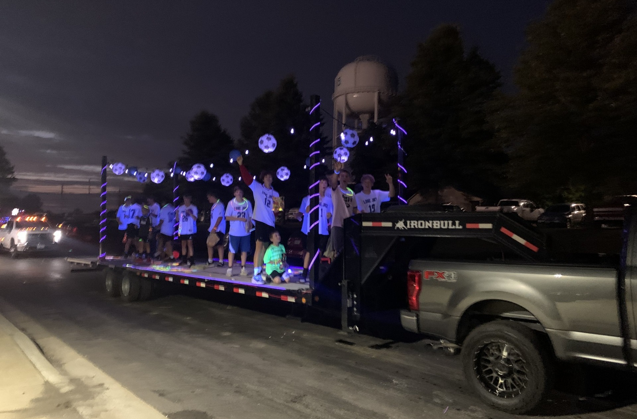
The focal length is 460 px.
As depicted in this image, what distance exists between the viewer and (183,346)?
6398 millimetres

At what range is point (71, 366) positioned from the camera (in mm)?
5457

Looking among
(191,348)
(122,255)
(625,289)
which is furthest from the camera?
(122,255)

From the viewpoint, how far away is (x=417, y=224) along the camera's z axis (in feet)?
16.1

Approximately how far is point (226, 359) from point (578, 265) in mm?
4123

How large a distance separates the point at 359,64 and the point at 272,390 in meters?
33.5

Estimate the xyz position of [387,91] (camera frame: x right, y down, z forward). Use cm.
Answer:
(524, -896, 3494)

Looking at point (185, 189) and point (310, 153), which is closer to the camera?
point (310, 153)

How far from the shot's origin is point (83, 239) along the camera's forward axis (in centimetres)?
2406

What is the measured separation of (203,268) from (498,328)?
6628 millimetres

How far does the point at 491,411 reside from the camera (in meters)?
4.15

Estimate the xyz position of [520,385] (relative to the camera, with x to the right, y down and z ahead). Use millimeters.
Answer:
(1764, 1542, 4020)

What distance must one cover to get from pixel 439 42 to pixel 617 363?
19919mm

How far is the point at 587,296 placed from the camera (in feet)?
12.1

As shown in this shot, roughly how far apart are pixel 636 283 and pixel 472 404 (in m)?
1.79

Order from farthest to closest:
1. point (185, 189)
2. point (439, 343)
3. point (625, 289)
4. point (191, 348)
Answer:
point (185, 189) > point (191, 348) > point (439, 343) > point (625, 289)

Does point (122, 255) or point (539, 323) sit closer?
point (539, 323)

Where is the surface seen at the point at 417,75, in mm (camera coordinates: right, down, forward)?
(4591, -6250, 21359)

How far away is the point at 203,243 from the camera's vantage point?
20.4 meters

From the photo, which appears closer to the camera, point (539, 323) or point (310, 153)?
point (539, 323)

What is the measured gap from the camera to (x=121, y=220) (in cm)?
1187

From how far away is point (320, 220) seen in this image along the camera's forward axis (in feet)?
25.1

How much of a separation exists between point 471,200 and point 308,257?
67.6 feet
